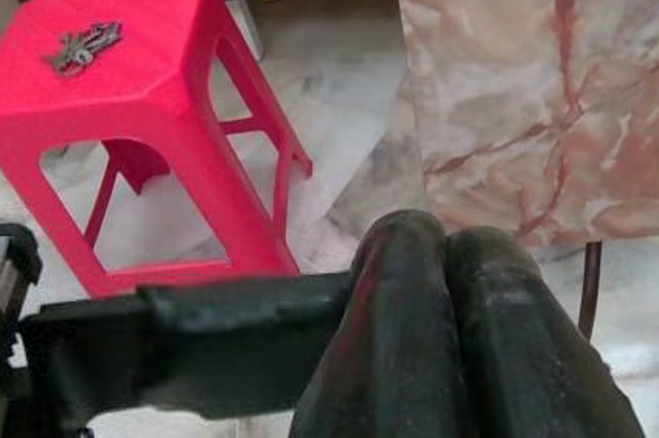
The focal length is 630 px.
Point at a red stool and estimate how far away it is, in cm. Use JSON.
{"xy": [135, 95], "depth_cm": 73.7}
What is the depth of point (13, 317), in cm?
10.6
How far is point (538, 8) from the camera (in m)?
0.528
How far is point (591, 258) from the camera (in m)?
0.815
